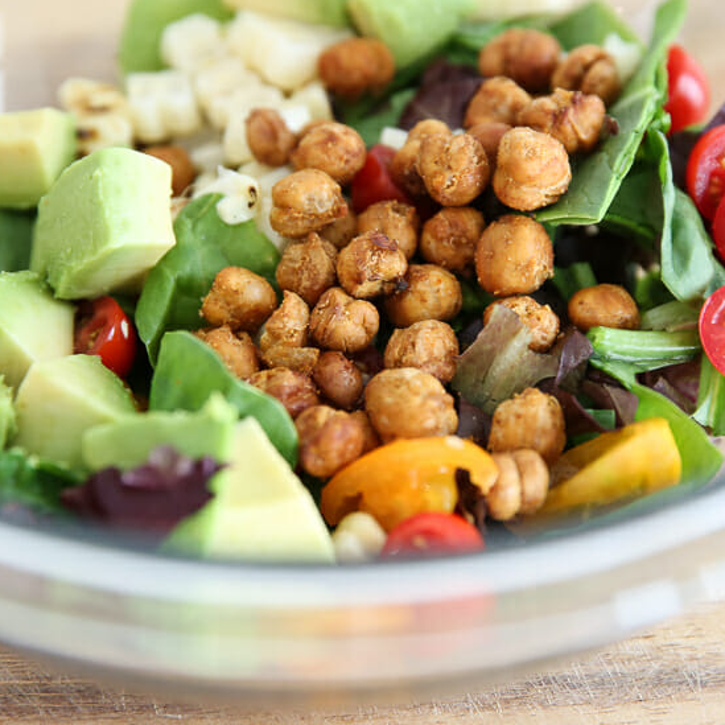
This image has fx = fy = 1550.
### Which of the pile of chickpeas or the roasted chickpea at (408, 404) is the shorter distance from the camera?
The roasted chickpea

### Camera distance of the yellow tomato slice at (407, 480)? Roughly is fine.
0.26 m

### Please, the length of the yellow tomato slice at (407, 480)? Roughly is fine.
0.03 m

